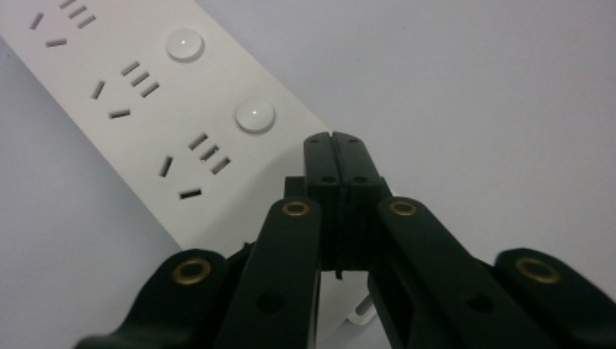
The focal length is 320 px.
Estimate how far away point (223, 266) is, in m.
0.06
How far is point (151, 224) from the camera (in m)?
0.14
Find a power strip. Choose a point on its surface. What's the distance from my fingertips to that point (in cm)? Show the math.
Where the fingertips would meet: at (336, 180), depth ~ 11.2 cm
Power strip: at (193, 121), depth ~ 12.0 cm
Ahead = object depth - fingertip depth = 12.0 - 11.2 = 0.8 cm
Right of the fingertips ~ -5.3 cm
Down from the fingertips ~ -2.2 cm
Straight-line distance = sqrt(ahead**2 + right**2 + down**2) = sqrt(0.8**2 + (-5.3)**2 + (-2.2)**2) = 5.8 cm
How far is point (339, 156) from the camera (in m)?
0.09
